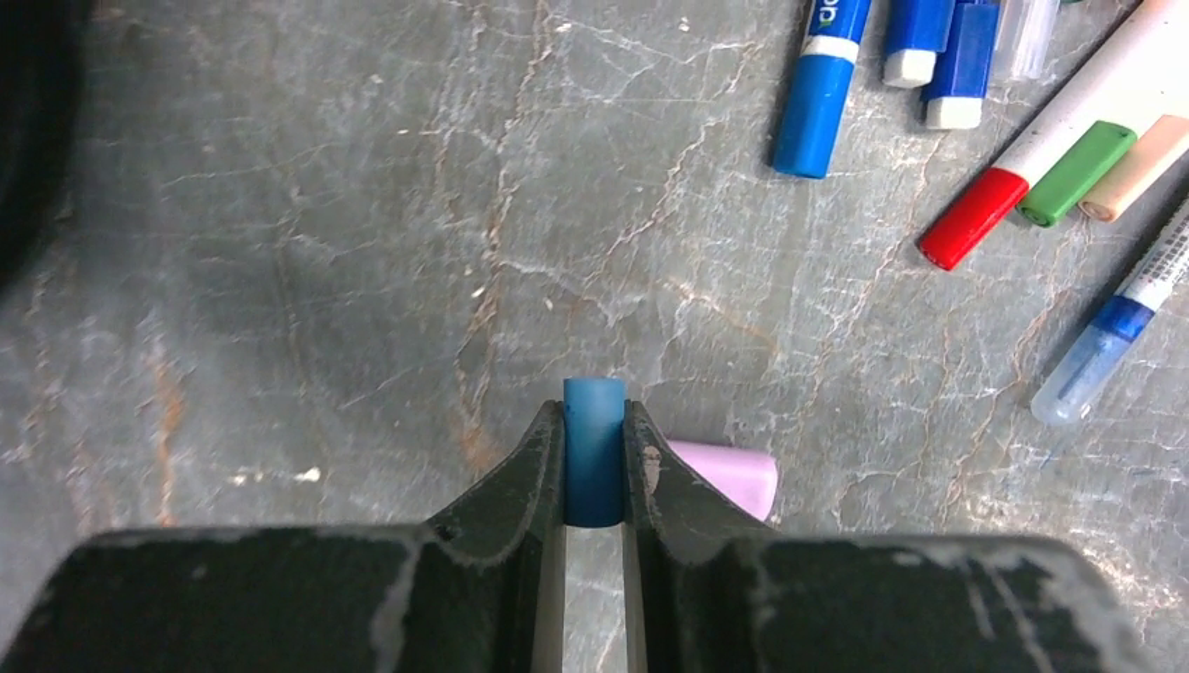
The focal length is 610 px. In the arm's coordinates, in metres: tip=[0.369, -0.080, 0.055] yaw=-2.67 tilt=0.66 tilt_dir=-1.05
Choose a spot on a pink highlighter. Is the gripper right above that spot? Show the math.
Pink highlighter: pixel (736, 470)
Going straight down, the gripper lands at: (602, 366)
Gap right in the picture ≈ 0.041 m
Gap up in the picture ≈ -0.028 m
Picture right, in the arm's axes = (cos(yaw), sin(yaw)) = (cos(-2.67), sin(-2.67)) = (-0.891, -0.454)
Picture up, in the arm's axes = (-sin(yaw), cos(yaw)) = (0.454, -0.891)
Move = gap right × picture right + gap up × picture up = 0.041 × (-0.891, -0.454) + (-0.028) × (0.454, -0.891) = (-0.049, 0.006) m
New position = tip + move = (0.369, -0.080) + (-0.049, 0.006) = (0.320, -0.074) m
Length of the move = √((-0.049)² + 0.006²) = 0.049 m
Lined up (within 0.02 m)? 0.049 ≥ 0.02, so no
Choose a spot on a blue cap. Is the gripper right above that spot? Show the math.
Blue cap: pixel (815, 104)
Going straight down, the gripper lands at: (602, 366)
Gap right in the picture ≈ 0.058 m
Gap up in the picture ≈ 0.077 m
Picture right, in the arm's axes = (cos(yaw), sin(yaw)) = (cos(-2.67), sin(-2.67)) = (-0.891, -0.454)
Picture up, in the arm's axes = (-sin(yaw), cos(yaw)) = (0.454, -0.891)
Move = gap right × picture right + gap up × picture up = 0.058 × (-0.891, -0.454) + 0.077 × (0.454, -0.891) = (-0.017, -0.095) m
New position = tip + move = (0.369, -0.080) + (-0.017, -0.095) = (0.352, -0.175) m
Length of the move = √((-0.017)² + (-0.095)²) = 0.097 m
Lined up (within 0.02 m)? 0.097 ≥ 0.02, so no
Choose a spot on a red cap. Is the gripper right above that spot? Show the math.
Red cap: pixel (997, 192)
Going straight down, the gripper lands at: (602, 366)
Gap right in the picture ≈ 0.113 m
Gap up in the picture ≈ 0.054 m
Picture right, in the arm's axes = (cos(yaw), sin(yaw)) = (cos(-2.67), sin(-2.67)) = (-0.891, -0.454)
Picture up, in the arm's axes = (-sin(yaw), cos(yaw)) = (0.454, -0.891)
Move = gap right × picture right + gap up × picture up = 0.113 × (-0.891, -0.454) + 0.054 × (0.454, -0.891) = (-0.076, -0.099) m
New position = tip + move = (0.369, -0.080) + (-0.076, -0.099) = (0.293, -0.179) m
Length of the move = √((-0.076)² + (-0.099)²) = 0.125 m
Lined up (within 0.02 m)? 0.125 ≥ 0.02, so no
